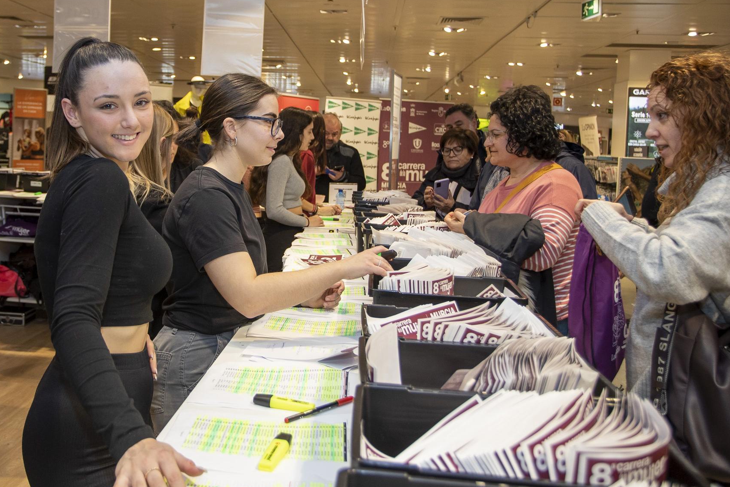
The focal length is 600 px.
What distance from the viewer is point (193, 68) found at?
17.3 meters

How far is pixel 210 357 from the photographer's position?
174 centimetres

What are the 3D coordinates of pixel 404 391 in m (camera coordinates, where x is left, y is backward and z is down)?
(-0.05, -0.80, 0.20)

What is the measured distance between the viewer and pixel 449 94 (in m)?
21.0

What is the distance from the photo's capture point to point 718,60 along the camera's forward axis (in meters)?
1.53

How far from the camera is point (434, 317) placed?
1186 mm

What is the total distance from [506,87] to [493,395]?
18128 millimetres

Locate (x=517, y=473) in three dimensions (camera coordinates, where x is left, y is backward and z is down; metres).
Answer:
(-0.17, -0.65, 0.25)

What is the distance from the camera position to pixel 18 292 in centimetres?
540

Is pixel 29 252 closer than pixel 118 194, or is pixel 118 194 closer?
pixel 118 194

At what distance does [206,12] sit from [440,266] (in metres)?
3.82

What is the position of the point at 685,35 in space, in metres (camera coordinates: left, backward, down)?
(-5.68, -10.69, -3.67)

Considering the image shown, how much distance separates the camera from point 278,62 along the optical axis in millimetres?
15457

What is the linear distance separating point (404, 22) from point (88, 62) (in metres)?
10.1

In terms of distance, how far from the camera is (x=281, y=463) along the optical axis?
3.30 ft

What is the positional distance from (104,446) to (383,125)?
1011 cm

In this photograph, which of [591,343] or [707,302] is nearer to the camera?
[707,302]

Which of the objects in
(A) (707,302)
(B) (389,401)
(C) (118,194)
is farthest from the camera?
(A) (707,302)

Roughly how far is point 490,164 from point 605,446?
325cm

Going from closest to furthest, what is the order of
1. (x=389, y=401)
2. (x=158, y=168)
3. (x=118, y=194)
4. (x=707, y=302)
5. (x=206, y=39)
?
(x=389, y=401) < (x=118, y=194) < (x=707, y=302) < (x=158, y=168) < (x=206, y=39)

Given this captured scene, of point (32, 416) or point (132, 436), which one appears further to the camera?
point (32, 416)

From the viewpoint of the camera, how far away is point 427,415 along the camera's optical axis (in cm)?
81

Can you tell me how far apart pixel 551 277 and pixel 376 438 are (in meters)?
1.47
